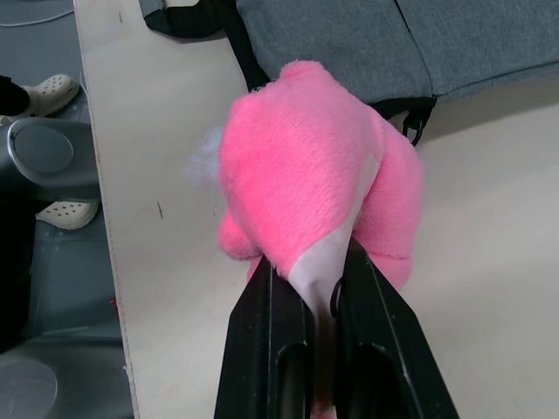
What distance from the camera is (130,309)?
18.7 cm

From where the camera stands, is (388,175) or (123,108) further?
(123,108)

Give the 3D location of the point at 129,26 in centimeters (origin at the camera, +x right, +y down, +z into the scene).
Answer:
(-10.3, -12.7, 23.4)

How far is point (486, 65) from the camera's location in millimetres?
161

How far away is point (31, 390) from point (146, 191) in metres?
0.266

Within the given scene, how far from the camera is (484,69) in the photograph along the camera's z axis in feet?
0.528

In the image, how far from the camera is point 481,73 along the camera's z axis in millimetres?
161

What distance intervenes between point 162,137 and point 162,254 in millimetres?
72

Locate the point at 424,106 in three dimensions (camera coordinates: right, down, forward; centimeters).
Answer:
(7.0, -5.1, 16.5)

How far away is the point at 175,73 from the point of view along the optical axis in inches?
8.72

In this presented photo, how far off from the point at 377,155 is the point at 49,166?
15.22 inches

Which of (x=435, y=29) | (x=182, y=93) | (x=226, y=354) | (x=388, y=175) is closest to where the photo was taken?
(x=226, y=354)

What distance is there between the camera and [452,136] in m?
0.182

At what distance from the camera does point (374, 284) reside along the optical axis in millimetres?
67

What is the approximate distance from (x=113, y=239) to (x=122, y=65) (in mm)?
116

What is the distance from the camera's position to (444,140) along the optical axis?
0.596ft

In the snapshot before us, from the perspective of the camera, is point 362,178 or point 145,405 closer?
point 362,178

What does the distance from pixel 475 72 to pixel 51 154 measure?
39.5 centimetres

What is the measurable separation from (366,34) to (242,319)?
0.520 ft

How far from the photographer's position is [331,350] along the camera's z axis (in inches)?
2.66

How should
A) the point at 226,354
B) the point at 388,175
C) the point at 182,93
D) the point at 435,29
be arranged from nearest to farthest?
the point at 226,354, the point at 388,175, the point at 435,29, the point at 182,93

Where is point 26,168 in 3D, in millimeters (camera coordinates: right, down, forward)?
(-257, -43, 347)

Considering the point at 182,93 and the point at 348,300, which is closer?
the point at 348,300
